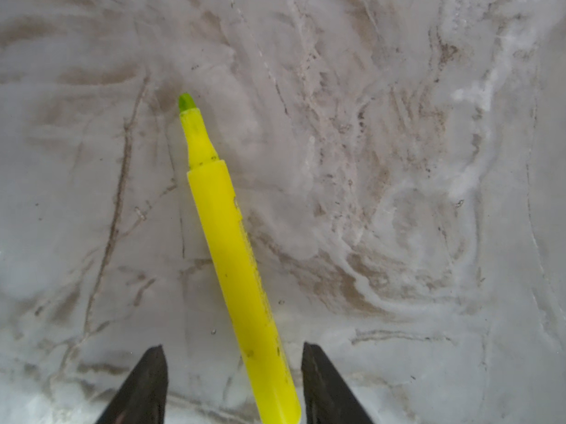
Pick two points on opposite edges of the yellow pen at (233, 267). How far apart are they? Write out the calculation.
Real size ≈ 1.5 cm
Opposite edges: (216, 273), (255, 261)
Size in pixels = sqrt((255 - 216)^2 + (273 - 261)^2) = 41 px
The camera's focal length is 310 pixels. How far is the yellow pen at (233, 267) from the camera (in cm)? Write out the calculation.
Depth = focal length * real size / size in pixels = 310 * 1.5 / 41 = 11.3 cm
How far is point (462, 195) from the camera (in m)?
0.153
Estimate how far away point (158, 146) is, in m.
0.118
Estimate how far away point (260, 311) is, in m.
0.111
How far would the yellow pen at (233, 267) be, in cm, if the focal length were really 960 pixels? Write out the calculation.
Depth = focal length * real size / size in pixels = 960 * 1.5 / 41 = 35.1 cm
